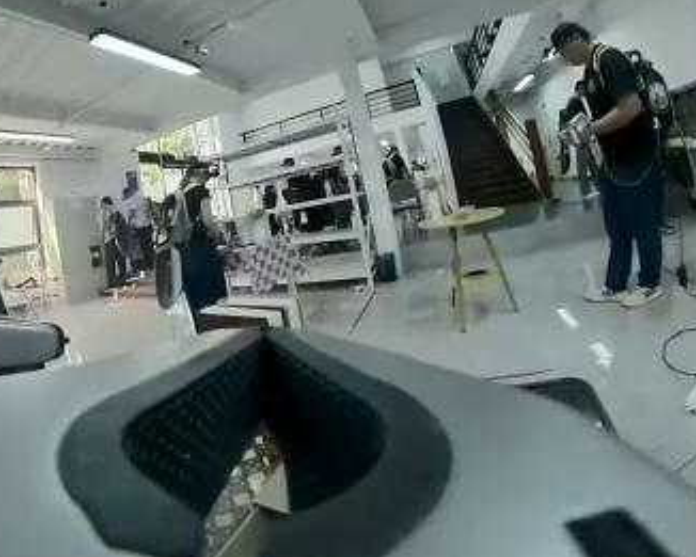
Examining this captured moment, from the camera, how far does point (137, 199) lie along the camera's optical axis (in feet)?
14.13

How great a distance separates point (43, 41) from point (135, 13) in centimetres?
92.2

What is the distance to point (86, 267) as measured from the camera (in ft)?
13.40

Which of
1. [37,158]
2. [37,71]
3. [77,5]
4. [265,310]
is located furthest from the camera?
[37,158]

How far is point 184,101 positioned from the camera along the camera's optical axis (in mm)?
3602

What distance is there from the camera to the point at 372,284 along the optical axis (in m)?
3.31

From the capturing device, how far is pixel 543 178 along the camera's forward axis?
14.528 feet

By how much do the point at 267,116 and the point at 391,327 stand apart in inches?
150.52

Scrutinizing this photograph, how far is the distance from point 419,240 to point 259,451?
141.07 inches

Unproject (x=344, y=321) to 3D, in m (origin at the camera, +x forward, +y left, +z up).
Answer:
(2.730, 0.023, -0.346)

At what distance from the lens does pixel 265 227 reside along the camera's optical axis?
2.54 metres

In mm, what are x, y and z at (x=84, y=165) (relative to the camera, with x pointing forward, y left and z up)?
(3826, 4176, 1565)

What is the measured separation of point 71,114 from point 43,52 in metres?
1.49

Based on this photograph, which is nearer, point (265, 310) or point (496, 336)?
point (265, 310)

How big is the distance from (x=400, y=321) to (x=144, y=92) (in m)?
3.91

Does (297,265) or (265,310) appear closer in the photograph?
(265,310)

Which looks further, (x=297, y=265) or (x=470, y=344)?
(x=297, y=265)

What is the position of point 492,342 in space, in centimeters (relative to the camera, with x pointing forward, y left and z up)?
(199.3, -85.3, -40.2)

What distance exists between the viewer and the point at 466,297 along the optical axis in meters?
2.72

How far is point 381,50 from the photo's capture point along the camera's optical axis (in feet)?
10.34

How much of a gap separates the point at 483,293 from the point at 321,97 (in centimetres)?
373.1

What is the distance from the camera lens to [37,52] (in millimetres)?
1518

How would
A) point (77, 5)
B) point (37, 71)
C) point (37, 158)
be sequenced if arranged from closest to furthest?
point (77, 5) < point (37, 71) < point (37, 158)
